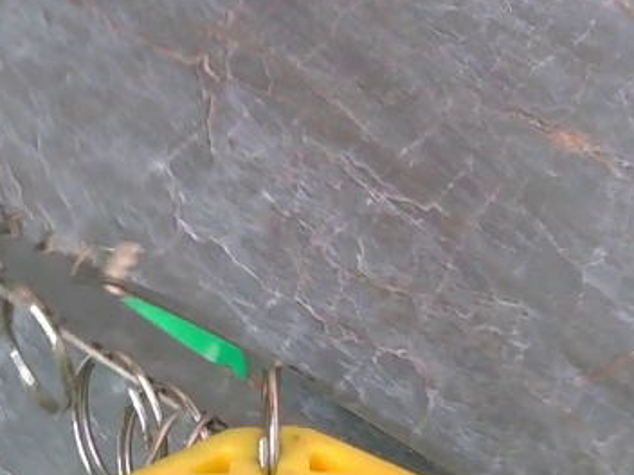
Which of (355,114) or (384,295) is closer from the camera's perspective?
(384,295)

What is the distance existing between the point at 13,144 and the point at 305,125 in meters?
0.106

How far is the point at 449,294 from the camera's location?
0.244 m

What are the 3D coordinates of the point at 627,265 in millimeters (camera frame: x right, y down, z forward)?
(114, 10, 266)

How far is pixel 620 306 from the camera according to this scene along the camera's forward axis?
0.256 meters

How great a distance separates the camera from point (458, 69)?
0.981 feet

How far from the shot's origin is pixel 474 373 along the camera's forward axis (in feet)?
0.759

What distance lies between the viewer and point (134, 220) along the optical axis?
23.2 centimetres

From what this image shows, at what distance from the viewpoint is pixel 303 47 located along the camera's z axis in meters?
0.288

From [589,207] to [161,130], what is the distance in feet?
0.542

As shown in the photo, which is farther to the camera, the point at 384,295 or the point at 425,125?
the point at 425,125

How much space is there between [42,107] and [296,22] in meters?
0.111

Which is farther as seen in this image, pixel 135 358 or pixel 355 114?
pixel 355 114

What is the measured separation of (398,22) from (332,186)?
0.315 ft

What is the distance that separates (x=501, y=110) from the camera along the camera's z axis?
292 mm

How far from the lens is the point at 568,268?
0.851 feet

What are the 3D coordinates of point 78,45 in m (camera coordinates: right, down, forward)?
(-0.093, -0.074, 0.265)
